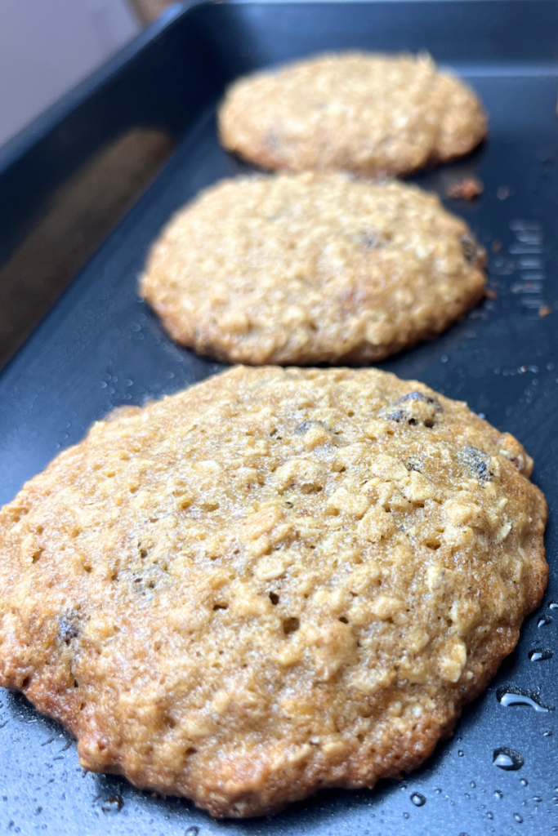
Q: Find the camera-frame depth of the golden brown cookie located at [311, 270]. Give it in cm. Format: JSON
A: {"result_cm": 23.2}
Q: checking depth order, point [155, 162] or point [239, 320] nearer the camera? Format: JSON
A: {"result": "point [239, 320]"}
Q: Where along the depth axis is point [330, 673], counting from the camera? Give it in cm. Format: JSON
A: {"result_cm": 17.2}
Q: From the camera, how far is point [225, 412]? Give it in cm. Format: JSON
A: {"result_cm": 20.3}
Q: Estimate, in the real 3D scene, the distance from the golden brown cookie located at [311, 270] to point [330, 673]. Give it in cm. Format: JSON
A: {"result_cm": 9.5}
